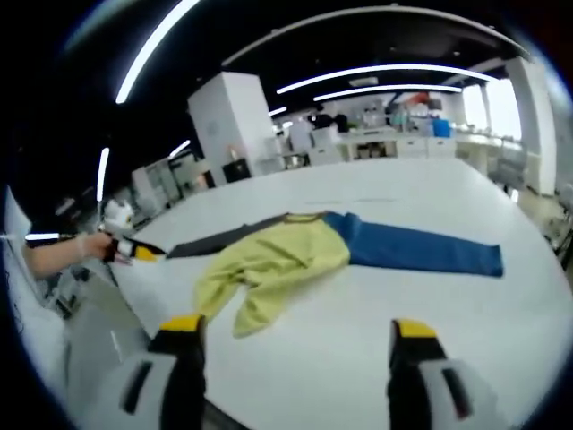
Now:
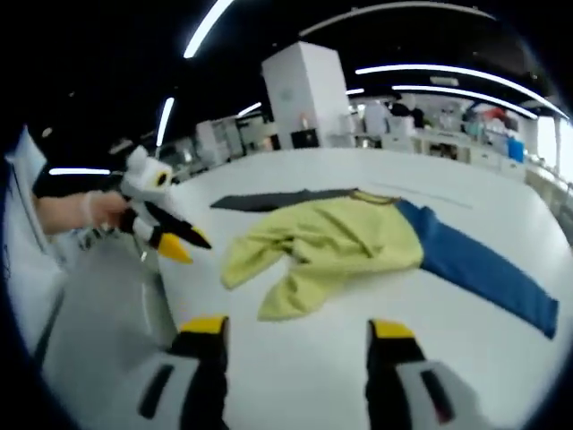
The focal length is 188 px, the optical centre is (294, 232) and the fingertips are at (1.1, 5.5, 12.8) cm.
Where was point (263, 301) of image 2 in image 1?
[233, 324]
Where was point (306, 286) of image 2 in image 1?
[263, 303]
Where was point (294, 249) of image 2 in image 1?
[246, 278]
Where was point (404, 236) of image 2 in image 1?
[332, 243]
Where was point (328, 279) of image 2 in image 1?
[278, 294]
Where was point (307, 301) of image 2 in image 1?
[267, 314]
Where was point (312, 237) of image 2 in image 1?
[258, 265]
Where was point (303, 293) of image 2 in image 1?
[262, 309]
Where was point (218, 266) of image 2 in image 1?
[191, 309]
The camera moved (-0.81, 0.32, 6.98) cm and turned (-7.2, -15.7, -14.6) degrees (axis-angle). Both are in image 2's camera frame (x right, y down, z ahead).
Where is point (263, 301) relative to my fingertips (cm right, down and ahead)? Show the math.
Match in image 1: (233, 324)
Lens distortion: too large to triangulate
Depth by eye ≈ 22.9 cm
Right of the camera ≈ -4.1 cm
Down from the camera ≈ 9.0 cm
Offset = (right, down, depth) − fingertips = (-4.1, 9.0, 22.9) − (1.1, 5.5, 12.8) = (-5.2, 3.5, 10.1) cm
Between the fingers? no
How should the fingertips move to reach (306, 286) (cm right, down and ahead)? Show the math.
Match in image 1: (263, 303)
Lens distortion: too large to triangulate
Depth by eye ≈ 21.8 cm
Right of the camera = (x − centre x) × depth ÷ focal length = (306 − 294) × 21.8 ÷ 188 = 1.4 cm
Down from the camera = (y − centre y) × depth ÷ focal length = (286 − 232) × 21.8 ÷ 188 = 6.3 cm
Offset = (right, down, depth) − fingertips = (1.4, 6.3, 21.8) − (1.1, 5.5, 12.8) = (0.3, 0.8, 9.0) cm
Between the fingers? no
